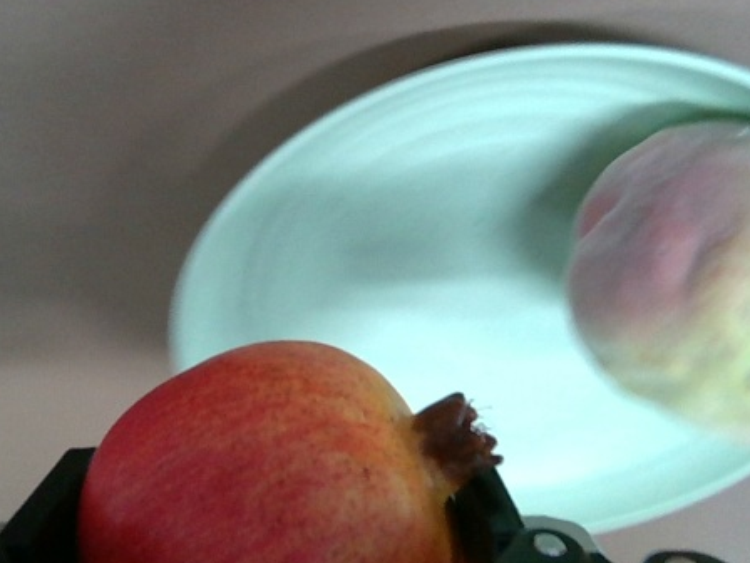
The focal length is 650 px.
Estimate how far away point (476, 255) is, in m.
0.218
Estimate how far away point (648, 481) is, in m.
0.265
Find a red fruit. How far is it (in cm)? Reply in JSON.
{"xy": [267, 486], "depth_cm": 11.4}
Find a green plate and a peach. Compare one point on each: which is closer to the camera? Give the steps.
Green plate: at (451, 277), depth ≈ 22.4 cm
Peach: at (717, 270), depth ≈ 13.8 cm
Depths: 13.8 < 22.4
Answer: peach
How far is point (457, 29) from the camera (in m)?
0.177
